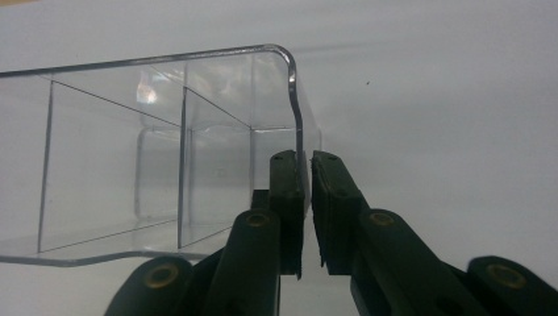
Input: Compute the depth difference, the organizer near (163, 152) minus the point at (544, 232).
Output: My estimate is 5.8 centimetres.
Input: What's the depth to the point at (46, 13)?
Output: Approximately 24.1 centimetres.
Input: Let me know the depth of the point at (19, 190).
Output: It's about 22.6 centimetres away.
